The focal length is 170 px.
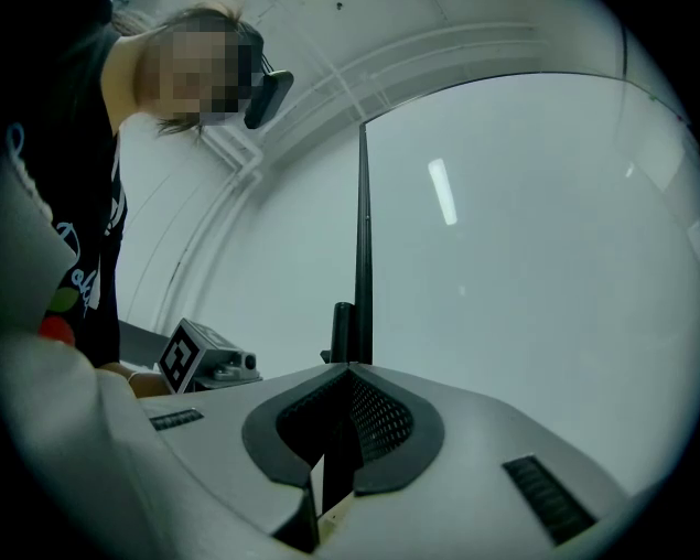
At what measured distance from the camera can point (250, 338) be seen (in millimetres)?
777

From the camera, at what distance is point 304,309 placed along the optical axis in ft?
2.18

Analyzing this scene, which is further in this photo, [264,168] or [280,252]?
[264,168]

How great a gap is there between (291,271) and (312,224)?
29.0cm

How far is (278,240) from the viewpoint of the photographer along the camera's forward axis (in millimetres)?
1010

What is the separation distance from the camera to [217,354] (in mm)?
144

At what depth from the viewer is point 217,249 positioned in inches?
45.36

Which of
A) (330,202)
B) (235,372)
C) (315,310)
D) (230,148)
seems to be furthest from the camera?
(230,148)

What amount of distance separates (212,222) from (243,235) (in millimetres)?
298

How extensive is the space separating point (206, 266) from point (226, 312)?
406 mm

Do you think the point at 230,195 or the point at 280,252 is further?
the point at 230,195

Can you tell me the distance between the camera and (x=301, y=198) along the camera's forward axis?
3.609 feet

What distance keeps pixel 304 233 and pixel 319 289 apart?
15.32 inches

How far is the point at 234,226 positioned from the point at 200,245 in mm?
355

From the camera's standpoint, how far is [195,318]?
3.109 feet

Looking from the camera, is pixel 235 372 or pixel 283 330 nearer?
pixel 235 372

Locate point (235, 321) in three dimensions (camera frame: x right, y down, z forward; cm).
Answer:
(-71.8, 26.3, 92.2)

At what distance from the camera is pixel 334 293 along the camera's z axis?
618 millimetres

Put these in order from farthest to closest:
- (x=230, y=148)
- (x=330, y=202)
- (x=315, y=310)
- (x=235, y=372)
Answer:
1. (x=230, y=148)
2. (x=330, y=202)
3. (x=315, y=310)
4. (x=235, y=372)

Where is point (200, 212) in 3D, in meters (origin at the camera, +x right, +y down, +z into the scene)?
(-1.210, -0.539, 1.026)

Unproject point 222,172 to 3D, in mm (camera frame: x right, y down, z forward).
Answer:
(-1207, -1006, 1183)

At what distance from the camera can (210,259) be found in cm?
108.9

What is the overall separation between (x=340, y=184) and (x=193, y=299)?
1.29 metres
